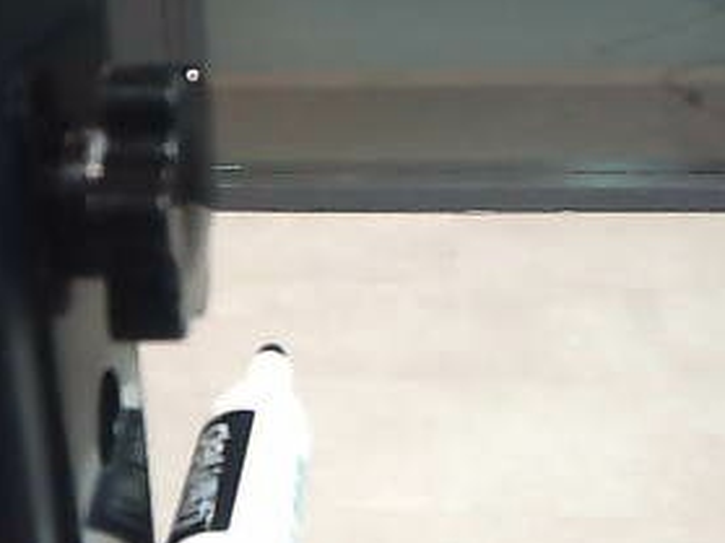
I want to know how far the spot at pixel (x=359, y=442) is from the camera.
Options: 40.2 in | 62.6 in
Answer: 62.6 in
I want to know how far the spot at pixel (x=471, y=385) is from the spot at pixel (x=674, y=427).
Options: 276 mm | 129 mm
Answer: 276 mm
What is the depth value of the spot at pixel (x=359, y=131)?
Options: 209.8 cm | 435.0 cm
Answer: 209.8 cm
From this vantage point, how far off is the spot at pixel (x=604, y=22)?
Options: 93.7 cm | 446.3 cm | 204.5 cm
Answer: 204.5 cm
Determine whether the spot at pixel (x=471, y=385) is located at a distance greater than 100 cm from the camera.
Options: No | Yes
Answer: Yes
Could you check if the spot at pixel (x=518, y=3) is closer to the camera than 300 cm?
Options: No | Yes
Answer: Yes
